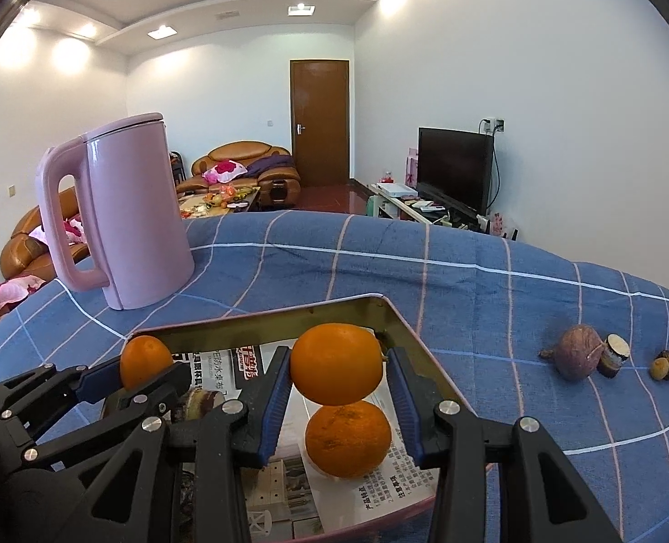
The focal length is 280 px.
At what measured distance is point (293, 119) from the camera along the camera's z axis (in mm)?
3606

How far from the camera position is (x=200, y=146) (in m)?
3.46

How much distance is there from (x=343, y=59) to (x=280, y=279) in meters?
4.39

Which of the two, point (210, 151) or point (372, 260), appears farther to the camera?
point (210, 151)

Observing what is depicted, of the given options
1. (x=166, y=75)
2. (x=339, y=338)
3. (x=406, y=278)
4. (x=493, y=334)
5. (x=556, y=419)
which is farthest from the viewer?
(x=166, y=75)

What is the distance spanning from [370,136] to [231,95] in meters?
2.11

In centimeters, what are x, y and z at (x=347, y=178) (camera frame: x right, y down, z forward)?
(19.5, -144.5, 418.5)

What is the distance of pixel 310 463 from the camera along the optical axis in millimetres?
134

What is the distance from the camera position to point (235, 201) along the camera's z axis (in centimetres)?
182.1

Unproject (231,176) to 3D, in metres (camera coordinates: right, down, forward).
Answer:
(-1.185, -1.106, 2.953)

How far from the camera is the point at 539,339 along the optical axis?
0.678ft

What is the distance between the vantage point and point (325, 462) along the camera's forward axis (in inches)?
4.59

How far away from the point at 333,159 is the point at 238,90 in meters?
1.81

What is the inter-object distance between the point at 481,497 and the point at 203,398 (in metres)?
0.15

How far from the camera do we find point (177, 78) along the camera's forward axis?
2899mm

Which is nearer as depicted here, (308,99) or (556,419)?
(556,419)

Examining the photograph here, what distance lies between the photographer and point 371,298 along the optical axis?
0.684 feet

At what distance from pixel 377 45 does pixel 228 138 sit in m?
2.40

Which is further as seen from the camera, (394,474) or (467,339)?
(467,339)

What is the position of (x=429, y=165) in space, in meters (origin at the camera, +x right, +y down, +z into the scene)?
(0.651, -0.730, 1.749)

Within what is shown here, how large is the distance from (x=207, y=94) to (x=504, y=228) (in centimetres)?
406.4

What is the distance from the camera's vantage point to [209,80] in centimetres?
304.8

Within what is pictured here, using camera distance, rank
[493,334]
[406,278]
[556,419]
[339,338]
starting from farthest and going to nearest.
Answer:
[406,278] > [493,334] > [556,419] > [339,338]
